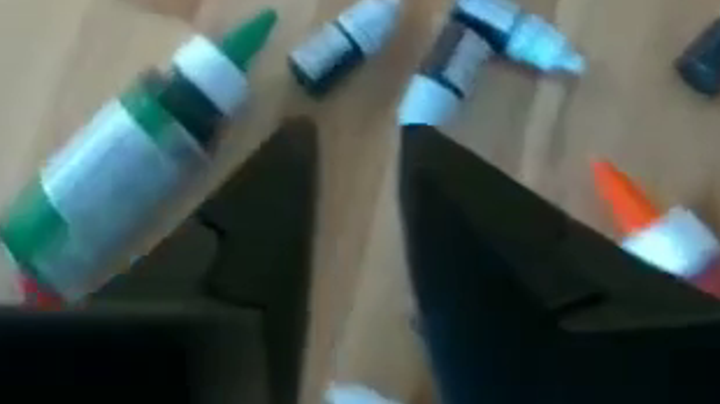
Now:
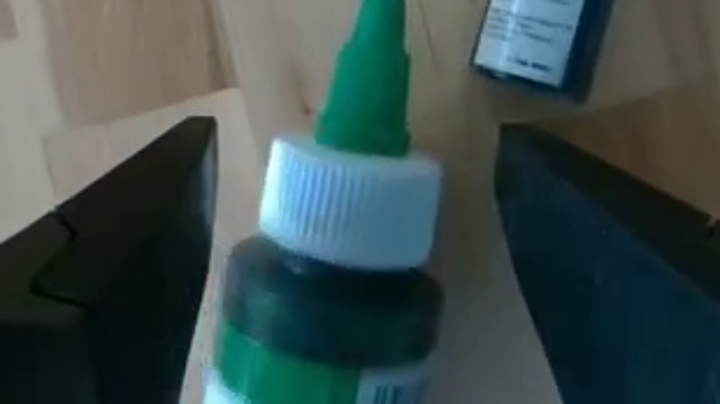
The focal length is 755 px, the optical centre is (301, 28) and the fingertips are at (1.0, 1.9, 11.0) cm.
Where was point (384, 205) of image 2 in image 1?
[224, 77]
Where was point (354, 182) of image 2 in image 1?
[219, 63]
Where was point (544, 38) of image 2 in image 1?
[320, 62]
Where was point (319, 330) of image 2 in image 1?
[176, 102]
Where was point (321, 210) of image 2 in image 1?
[201, 64]
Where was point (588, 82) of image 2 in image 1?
[326, 90]
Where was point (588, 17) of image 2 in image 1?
[339, 66]
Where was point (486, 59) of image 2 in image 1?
[295, 56]
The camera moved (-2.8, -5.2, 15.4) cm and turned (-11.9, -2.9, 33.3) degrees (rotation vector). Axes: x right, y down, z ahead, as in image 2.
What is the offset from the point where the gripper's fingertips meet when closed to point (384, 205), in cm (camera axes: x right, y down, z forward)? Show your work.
In image 1: (224, 77)
Lens distortion: small
Corrected for the turn = (224, 77) rotated by (11.9, 2.9, -33.3) degrees = (255, -48)
Parallax in y = -48 - 205 = -253 px
Pixels from centre = -48 - 28 = -76 px
Depth = (focal length * move down - pixels from centre * move ahead) / parallax = (755 * (-5.2) - (-76) * 15.4) / (-253) = (-3926 - (-1170.4)) / (-253) = -2755.6 / (-253) = 10.9 cm
Right of the camera = (x - centre x) * depth / focal length = (384 - 301) * 10.9 / 755 = 1.2 cm
Down from the camera = (y - centre y) * depth / focal length = (205 - 28) * 10.9 / 755 = 2.6 cm
From the fingertips = (right, down, depth) - fingertips = (1.2, 2.6, 10.9) - (1.0, 1.9, 11.0) = (0.2, 0.7, -0.1) cm
If I closed now, would that point be between the fingertips? yes
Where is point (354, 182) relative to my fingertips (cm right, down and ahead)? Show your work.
In image 1: (219, 63)
Lens distortion: small
Corrected for the turn = (219, 63) rotated by (11.9, 2.9, -33.3) degrees = (243, -57)
Parallax in y = -57 - 182 = -239 px
Pixels from centre = -57 - 28 = -85 px
Depth = (focal length * move down - pixels from centre * move ahead) / parallax = (755 * (-5.2) - (-85) * 15.4) / (-239) = (-3926 - (-1309)) / (-239) = -2617 / (-239) = 10.9 cm
Right of the camera = (x - centre x) * depth / focal length = (354 - 301) * 10.9 / 755 = 0.8 cm
Down from the camera = (y - centre y) * depth / focal length = (182 - 28) * 10.9 / 755 = 2.2 cm
From the fingertips = (right, down, depth) - fingertips = (0.8, 2.2, 10.9) - (1.0, 1.9, 11.0) = (-0.2, 0.3, -0.1) cm
If I closed now, would that point be between the fingertips? yes
